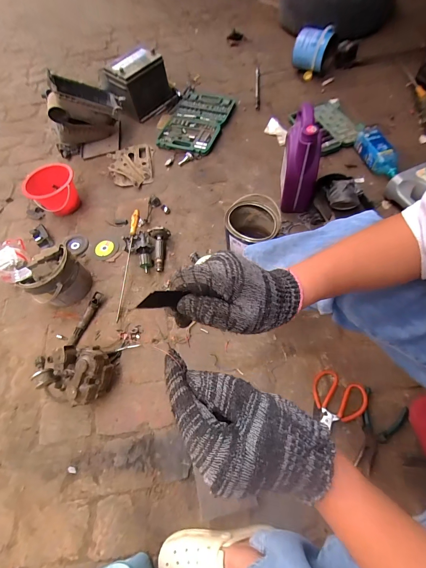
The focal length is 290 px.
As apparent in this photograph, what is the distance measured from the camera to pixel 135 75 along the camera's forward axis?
44.39 inches

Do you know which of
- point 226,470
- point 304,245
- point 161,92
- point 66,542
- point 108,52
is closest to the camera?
point 226,470

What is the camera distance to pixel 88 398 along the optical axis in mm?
706

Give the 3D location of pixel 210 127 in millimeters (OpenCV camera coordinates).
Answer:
(-10, -648, 1184)

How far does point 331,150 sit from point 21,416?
133.4cm

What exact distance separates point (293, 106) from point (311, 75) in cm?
19.1

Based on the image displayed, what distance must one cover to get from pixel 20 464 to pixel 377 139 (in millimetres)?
1468

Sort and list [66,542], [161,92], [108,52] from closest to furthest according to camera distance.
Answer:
1. [66,542]
2. [161,92]
3. [108,52]

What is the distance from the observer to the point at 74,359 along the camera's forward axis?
28.30 inches

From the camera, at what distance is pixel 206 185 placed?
1.075 m

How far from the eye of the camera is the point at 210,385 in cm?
20.7

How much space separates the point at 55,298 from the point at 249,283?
31.08 inches

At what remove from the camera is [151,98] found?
4.012 ft

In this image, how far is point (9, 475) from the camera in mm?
705

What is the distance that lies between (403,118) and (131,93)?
112.0 centimetres

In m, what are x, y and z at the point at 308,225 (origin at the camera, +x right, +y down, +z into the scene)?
(0.324, -0.199, 0.967)

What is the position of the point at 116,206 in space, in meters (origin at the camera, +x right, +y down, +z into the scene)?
(-0.365, -0.292, 1.076)

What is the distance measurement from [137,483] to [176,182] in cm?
96.9

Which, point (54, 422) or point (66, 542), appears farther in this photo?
point (54, 422)

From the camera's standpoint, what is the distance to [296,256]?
0.495 m

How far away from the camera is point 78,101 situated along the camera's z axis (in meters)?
1.015

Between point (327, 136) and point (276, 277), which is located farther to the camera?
point (327, 136)

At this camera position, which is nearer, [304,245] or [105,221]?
[304,245]
